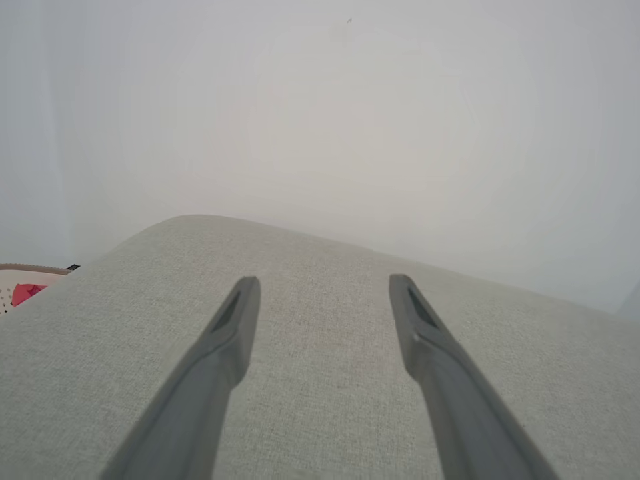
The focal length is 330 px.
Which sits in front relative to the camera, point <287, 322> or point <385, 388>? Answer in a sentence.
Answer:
Measured from the camera, the closer of point <287, 322> and point <385, 388> is point <385, 388>.
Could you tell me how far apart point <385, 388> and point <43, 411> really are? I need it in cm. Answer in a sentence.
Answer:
Between point <385, 388> and point <43, 411>, the distance is 25.0 cm.
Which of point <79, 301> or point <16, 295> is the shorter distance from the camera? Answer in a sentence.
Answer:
Of the two, point <79, 301> and point <16, 295>, the one nearest the camera is point <79, 301>.
